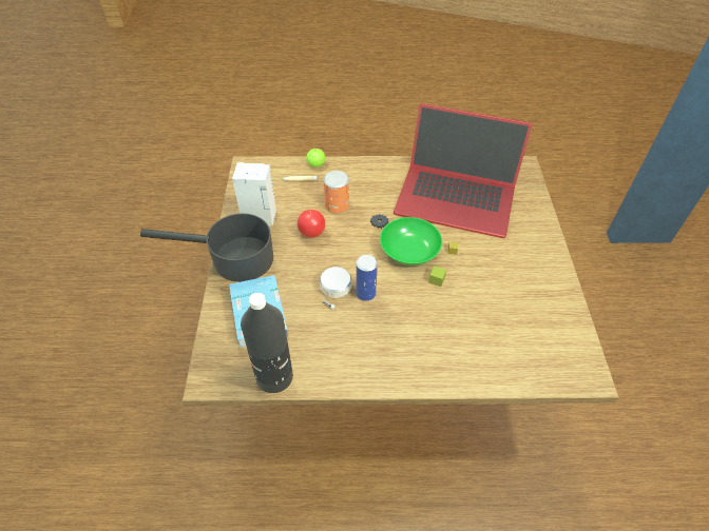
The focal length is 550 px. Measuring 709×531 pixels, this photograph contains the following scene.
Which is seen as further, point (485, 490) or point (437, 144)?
point (485, 490)

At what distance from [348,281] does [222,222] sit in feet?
1.280

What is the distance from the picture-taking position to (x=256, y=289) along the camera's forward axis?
142.9 cm

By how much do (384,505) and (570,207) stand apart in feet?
5.706

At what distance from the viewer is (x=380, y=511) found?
1.831 meters

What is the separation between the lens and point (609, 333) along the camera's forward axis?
228.1 centimetres

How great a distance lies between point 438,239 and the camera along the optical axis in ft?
5.053

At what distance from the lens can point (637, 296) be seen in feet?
7.885

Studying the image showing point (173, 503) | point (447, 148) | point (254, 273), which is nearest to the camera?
point (254, 273)

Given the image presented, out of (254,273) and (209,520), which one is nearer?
(254,273)

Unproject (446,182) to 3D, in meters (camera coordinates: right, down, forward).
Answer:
(0.290, -0.261, 1.724)

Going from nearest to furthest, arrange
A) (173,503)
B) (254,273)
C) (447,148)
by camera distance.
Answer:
(254,273) < (447,148) < (173,503)

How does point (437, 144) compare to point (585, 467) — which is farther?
point (585, 467)

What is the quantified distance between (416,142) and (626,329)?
1281 mm

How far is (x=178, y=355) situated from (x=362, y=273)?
3.846 feet

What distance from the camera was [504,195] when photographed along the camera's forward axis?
1.688 m

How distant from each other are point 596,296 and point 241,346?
5.587 ft

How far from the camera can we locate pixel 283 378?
1.244 meters

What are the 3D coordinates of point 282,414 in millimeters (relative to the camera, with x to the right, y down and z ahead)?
(-270, 556, 2050)

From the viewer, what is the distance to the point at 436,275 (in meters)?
1.455

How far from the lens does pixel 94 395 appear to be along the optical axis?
2097 mm

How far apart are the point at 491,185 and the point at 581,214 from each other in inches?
48.53

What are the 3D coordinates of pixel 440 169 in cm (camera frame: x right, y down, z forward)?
(27.4, -30.9, 175.1)
